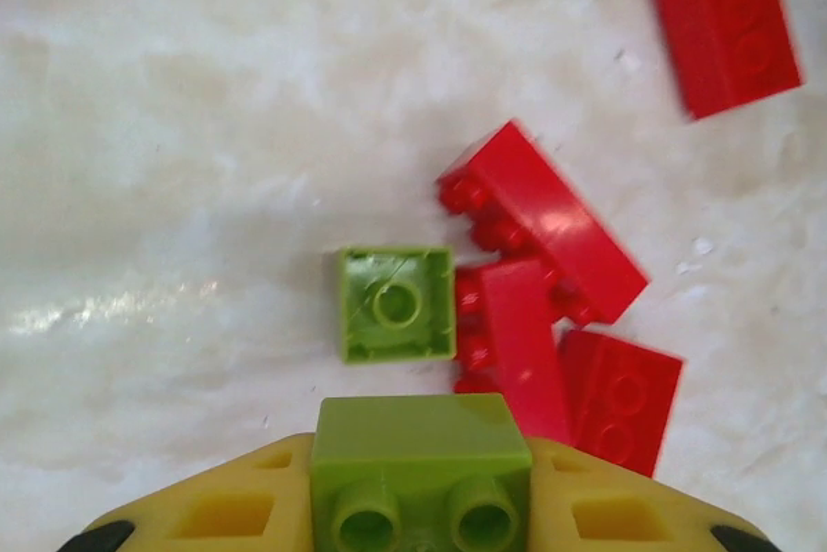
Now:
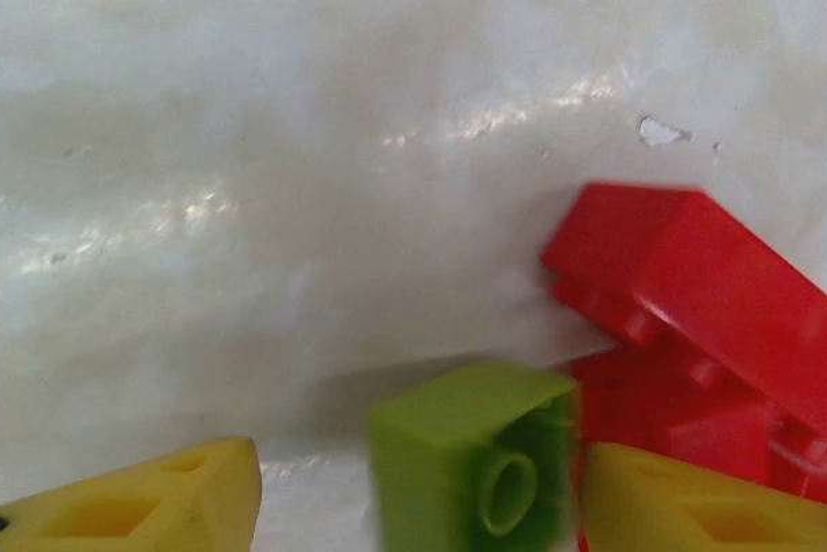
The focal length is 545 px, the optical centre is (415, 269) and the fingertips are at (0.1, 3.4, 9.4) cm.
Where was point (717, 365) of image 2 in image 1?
[520, 228]
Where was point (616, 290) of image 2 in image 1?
[469, 175]
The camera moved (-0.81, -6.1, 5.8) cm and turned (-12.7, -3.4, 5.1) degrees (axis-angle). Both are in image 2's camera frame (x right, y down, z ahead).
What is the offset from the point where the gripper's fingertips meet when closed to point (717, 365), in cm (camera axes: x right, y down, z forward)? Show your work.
In image 1: (520, 228)
Lens distortion: small
Corrected for the turn = (520, 228) rotated by (12.7, 3.4, -5.1) degrees = (550, 90)
Shift in y = 90 − 365 = -275 px
Pixels from centre = 90 − 269 = -179 px
Depth = (focal length × move down − pixels from centre × move ahead) / shift = (545 × (-6.1) − (-179) × 5.8) / (-275) = (-3324.5 − (-1038.2)) / (-275) = -2286.3 / (-275) = 8.3 cm
Right of the camera = (x − centre x) × depth / focal length = (717 − 415) × 8.3 / 545 = 4.6 cm
Down from the camera = (y − centre y) × depth / focal length = (365 − 269) × 8.3 / 545 = 1.5 cm
From the fingertips = (right, down, depth) − fingertips = (4.6, 1.5, 8.3) − (0.1, 3.4, 9.4) = (4.5, -1.9, -1.1) cm
Between the fingers? no
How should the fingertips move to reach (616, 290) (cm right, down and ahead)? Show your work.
In image 1: (469, 175)
Lens distortion: small
Corrected for the turn = (469, 175) rotated by (12.7, 3.4, -5.1) degrees = (492, 36)
Shift in y = 36 − 290 = -254 px
Pixels from centre = 36 − 269 = -233 px
Depth = (focal length × move down − pixels from centre × move ahead) / shift = (545 × (-6.1) − (-233) × 5.8) / (-254) = (-3324.5 − (-1351.4)) / (-254) = -1973.1 / (-254) = 7.8 cm
Right of the camera = (x − centre x) × depth / focal length = (616 − 415) × 7.8 / 545 = 2.9 cm
Down from the camera = (y − centre y) × depth / focal length = (290 − 269) × 7.8 / 545 = 0.3 cm
From the fingertips = (right, down, depth) − fingertips = (2.9, 0.3, 7.8) − (0.1, 3.4, 9.4) = (2.8, -3.1, -1.6) cm
Between the fingers? no
